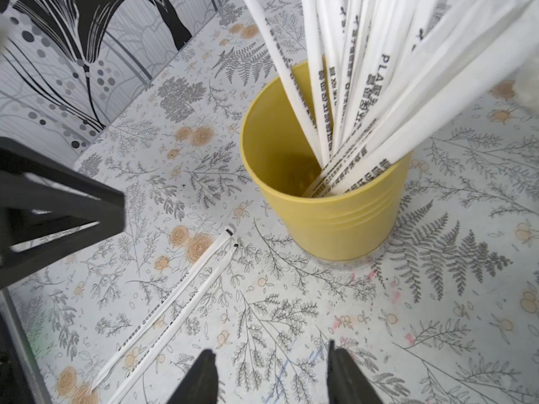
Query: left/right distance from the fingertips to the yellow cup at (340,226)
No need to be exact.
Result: From here, 4cm right.
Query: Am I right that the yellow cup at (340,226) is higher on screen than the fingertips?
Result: Yes.
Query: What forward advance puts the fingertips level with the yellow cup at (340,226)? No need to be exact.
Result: 10cm in the pointing direction.
